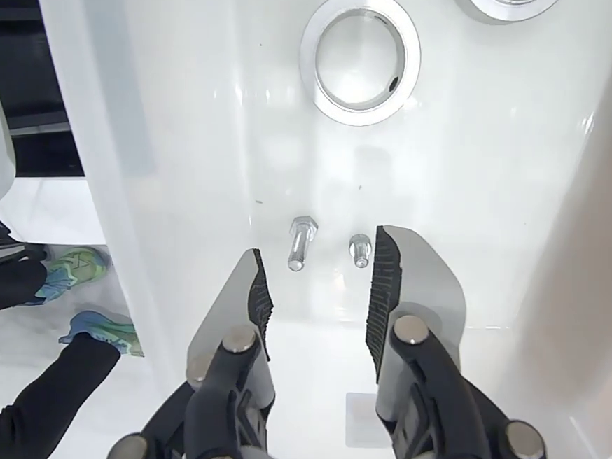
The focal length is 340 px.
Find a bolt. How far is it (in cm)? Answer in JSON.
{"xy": [303, 229], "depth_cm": 18.2}
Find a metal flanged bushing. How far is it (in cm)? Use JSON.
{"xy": [372, 3], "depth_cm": 12.6}
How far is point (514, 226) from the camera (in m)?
0.19
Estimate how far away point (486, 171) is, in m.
0.17
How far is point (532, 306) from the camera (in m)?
0.21
